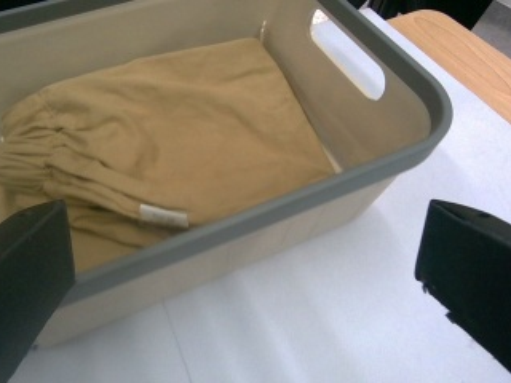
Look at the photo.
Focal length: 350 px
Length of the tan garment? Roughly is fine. Roughly 220 mm
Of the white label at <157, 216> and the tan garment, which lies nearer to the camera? The white label
